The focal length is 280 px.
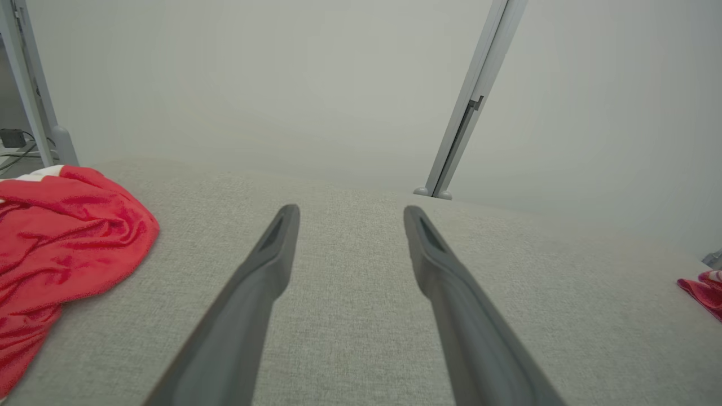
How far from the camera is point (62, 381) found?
0.504ft

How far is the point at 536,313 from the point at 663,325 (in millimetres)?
170

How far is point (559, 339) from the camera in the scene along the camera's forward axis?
9.66 inches

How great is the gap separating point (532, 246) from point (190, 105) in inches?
29.40

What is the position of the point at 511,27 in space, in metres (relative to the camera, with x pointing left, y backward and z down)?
(-0.320, -0.569, -0.353)

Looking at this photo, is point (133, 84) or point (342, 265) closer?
point (342, 265)

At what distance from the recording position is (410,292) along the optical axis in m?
0.26

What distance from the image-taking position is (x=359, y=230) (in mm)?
329

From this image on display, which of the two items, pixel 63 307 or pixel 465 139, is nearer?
pixel 63 307

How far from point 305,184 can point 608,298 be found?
0.41 m

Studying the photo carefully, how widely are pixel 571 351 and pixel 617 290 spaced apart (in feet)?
0.51

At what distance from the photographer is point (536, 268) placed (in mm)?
329

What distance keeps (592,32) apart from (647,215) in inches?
24.39

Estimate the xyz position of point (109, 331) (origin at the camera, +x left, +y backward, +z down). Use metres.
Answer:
(0.174, -0.183, 0.096)

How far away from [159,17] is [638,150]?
47.04 inches

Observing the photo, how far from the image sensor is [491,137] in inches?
27.31

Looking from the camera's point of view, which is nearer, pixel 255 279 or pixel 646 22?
pixel 255 279

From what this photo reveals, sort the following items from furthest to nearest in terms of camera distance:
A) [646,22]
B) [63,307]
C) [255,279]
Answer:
1. [646,22]
2. [63,307]
3. [255,279]

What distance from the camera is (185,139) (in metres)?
0.69

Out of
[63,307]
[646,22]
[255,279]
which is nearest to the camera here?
[255,279]

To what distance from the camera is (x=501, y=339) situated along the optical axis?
59 millimetres

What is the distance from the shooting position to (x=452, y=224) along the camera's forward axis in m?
0.39

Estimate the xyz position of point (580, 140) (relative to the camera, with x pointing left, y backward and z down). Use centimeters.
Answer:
(-56.9, -69.4, -13.8)
